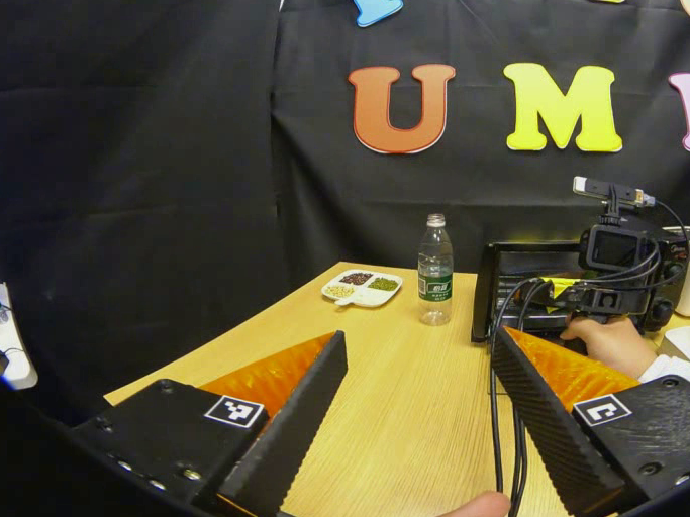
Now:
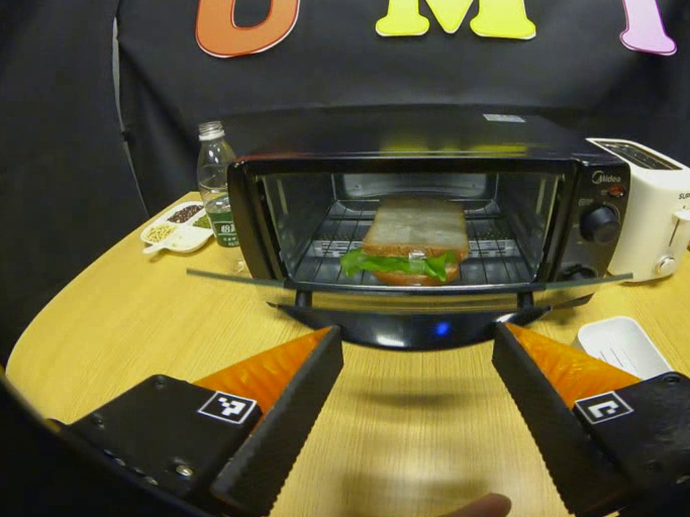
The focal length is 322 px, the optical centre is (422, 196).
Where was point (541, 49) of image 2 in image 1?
[627, 157]
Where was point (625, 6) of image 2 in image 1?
[686, 112]
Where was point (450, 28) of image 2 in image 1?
[561, 145]
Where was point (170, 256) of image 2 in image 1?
[355, 309]
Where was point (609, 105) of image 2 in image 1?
[677, 198]
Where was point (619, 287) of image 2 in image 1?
[682, 320]
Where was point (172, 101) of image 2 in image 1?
[329, 180]
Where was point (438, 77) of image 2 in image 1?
[552, 184]
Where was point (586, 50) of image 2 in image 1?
[658, 155]
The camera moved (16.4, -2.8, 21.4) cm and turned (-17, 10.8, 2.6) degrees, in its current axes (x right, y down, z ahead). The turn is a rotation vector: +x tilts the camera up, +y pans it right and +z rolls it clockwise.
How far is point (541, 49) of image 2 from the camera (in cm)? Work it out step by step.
In image 1: (627, 157)
Lens distortion: too large to triangulate
Depth by eye ≈ 58.8 cm
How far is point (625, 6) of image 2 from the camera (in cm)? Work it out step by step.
In image 1: (686, 112)
Lens distortion: too large to triangulate
Depth by eye ≈ 51.5 cm
